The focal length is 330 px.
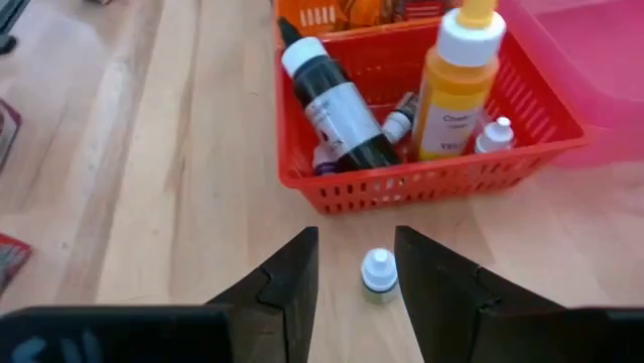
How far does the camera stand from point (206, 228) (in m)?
0.214

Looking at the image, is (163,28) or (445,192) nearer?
(445,192)

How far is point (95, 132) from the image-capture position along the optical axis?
276mm

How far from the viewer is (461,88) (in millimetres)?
153

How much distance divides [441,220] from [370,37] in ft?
0.410

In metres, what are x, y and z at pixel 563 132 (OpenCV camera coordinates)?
(0.124, -0.025, 0.165)

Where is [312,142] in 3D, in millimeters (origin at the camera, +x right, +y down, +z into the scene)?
(-6, -26, 222)

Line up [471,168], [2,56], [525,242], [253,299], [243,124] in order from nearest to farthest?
[253,299] < [471,168] < [525,242] < [243,124] < [2,56]

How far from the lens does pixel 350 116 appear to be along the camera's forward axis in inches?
7.32

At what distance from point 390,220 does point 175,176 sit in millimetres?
158

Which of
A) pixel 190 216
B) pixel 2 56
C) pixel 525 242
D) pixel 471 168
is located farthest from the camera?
pixel 2 56

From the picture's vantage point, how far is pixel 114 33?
14.21 inches

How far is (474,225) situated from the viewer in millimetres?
196

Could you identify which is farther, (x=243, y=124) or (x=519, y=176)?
(x=243, y=124)

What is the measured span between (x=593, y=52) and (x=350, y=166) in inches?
9.58

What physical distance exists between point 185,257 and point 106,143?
13.6 cm

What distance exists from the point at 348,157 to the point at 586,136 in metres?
0.115

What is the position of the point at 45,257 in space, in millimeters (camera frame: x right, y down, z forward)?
(-183, 50, 215)

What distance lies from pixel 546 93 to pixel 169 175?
24.6cm

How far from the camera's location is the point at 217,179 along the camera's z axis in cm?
23.5

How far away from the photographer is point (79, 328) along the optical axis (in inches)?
1.39

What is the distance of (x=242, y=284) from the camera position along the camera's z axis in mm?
66
